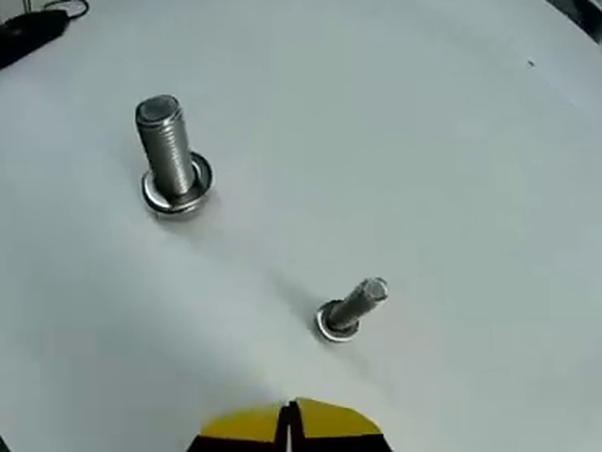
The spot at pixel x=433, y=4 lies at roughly 0.352 m from the camera.
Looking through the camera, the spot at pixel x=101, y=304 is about 0.147 m away.
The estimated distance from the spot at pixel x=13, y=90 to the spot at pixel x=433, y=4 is 0.473 m.
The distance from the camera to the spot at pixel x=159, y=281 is 0.157 m.
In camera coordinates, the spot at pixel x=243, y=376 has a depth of 0.143 m.
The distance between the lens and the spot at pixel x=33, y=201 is 0.165 m.
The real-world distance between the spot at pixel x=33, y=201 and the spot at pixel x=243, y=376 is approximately 0.164 m.
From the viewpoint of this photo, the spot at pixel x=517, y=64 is 0.322 m away.
